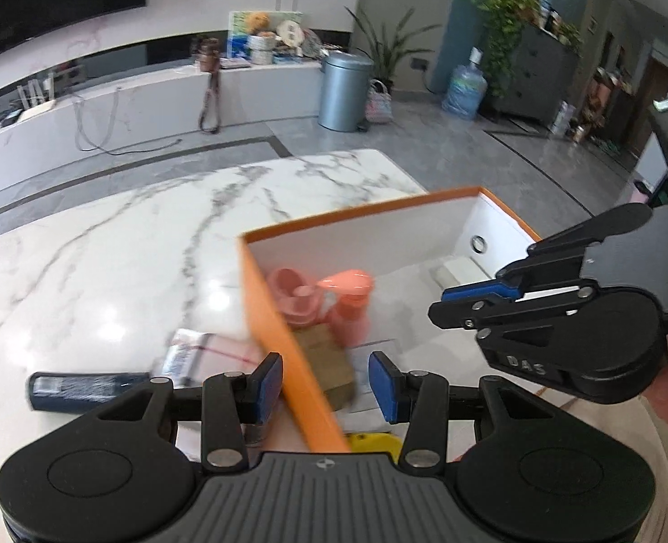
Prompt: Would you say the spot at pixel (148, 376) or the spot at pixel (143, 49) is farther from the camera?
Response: The spot at pixel (143, 49)

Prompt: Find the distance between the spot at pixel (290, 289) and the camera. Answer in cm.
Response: Around 28.4 cm

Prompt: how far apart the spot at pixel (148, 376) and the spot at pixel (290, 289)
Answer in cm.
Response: Around 14.9 cm

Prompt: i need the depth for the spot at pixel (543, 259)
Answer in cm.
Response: Around 16.4 cm

